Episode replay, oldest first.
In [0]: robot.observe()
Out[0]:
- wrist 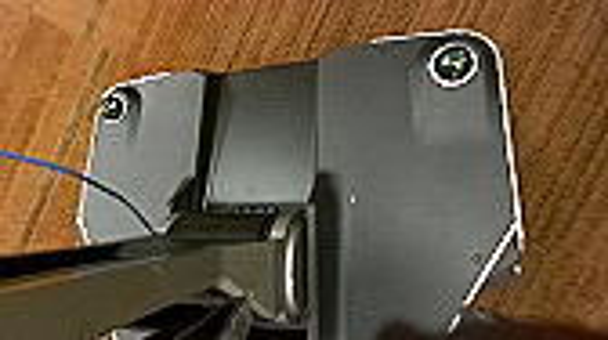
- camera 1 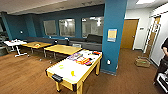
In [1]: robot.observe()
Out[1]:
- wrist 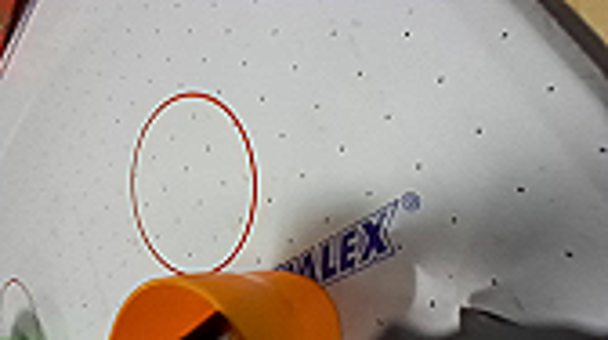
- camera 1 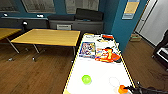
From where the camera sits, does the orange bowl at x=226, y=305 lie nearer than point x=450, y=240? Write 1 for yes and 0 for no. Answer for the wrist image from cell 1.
1
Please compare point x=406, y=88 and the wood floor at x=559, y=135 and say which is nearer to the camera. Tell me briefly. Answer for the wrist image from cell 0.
Looking at point x=406, y=88 and the wood floor at x=559, y=135, the camera sits closer to point x=406, y=88.
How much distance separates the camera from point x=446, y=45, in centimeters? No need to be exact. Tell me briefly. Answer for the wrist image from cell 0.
Point x=446, y=45 lies at roughly 41 cm from the camera.
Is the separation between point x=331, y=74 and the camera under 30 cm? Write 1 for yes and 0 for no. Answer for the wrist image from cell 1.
1
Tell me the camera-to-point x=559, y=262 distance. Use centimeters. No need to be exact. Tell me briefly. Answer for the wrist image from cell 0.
The z-distance from the camera to point x=559, y=262 is 58 cm.
